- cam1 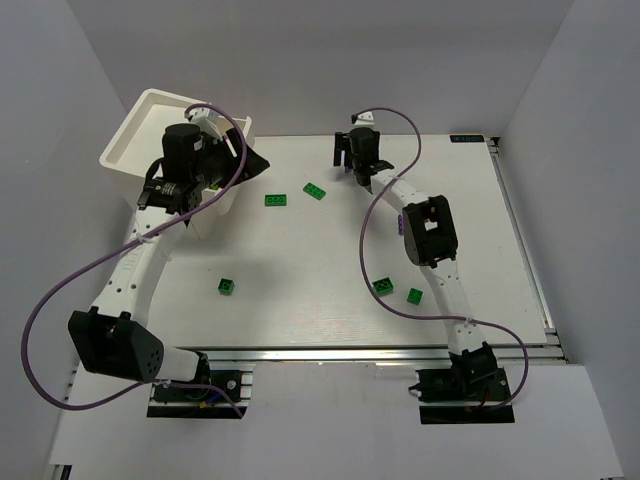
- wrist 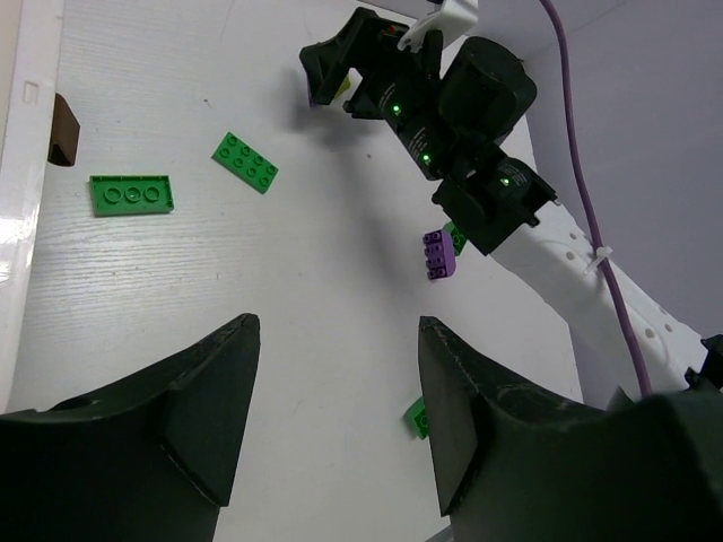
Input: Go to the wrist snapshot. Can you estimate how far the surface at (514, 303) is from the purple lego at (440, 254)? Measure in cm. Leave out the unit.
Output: 19.9
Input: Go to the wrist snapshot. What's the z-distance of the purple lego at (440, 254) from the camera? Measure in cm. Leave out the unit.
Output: 58.1
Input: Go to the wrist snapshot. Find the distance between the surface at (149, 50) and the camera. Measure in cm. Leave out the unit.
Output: 42.2
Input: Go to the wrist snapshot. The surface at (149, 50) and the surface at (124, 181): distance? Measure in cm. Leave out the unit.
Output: 13.8
